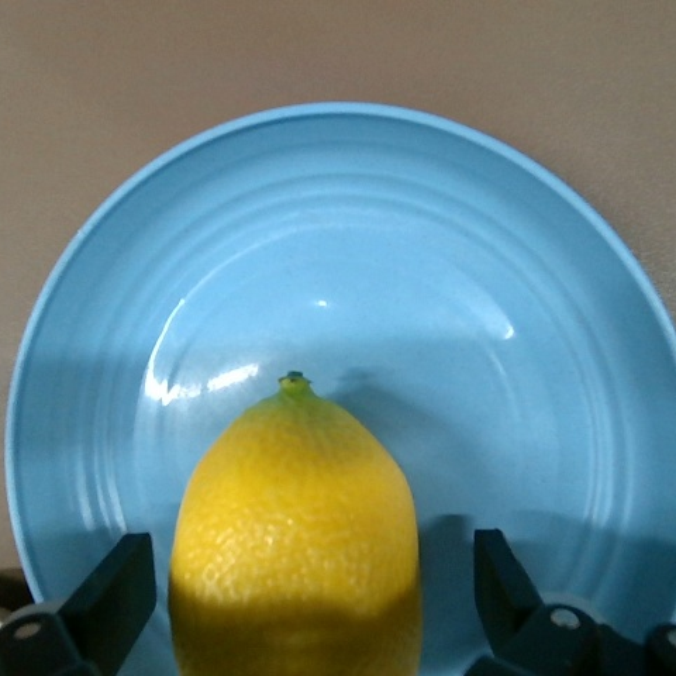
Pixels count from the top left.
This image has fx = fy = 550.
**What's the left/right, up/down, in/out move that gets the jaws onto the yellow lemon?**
0.1 centimeters to the left, 2.6 centimeters up and 5.0 centimeters back.

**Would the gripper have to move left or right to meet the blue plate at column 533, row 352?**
Right, I think.

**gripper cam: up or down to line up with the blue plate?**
Up, in the camera frame.

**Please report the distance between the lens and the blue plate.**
15.4 centimeters or so.

